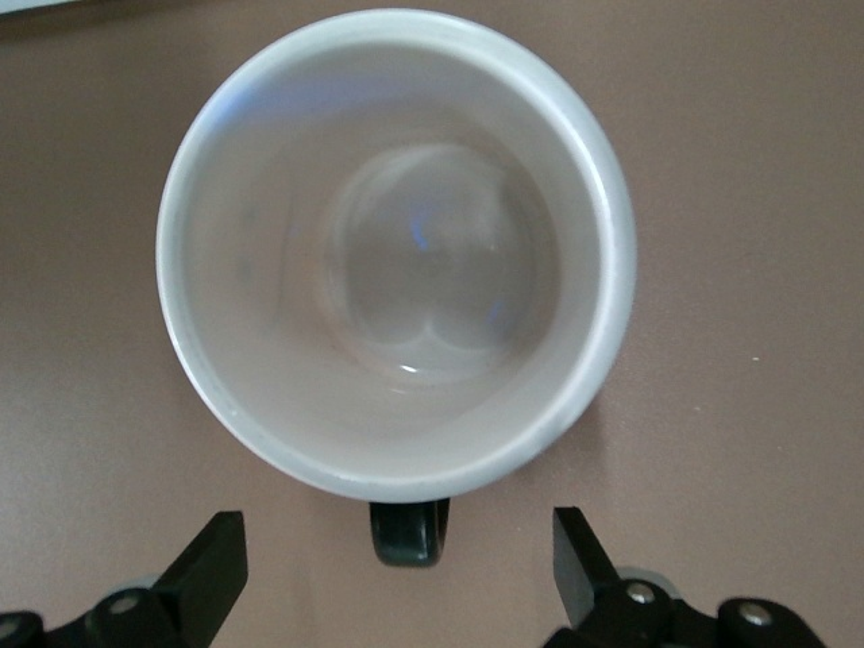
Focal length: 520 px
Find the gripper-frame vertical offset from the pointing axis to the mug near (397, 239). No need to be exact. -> up by 9 cm
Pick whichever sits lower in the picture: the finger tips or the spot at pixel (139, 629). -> the spot at pixel (139, 629)
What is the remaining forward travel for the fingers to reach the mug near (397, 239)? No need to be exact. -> 3 cm
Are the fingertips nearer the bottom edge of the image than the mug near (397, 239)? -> yes
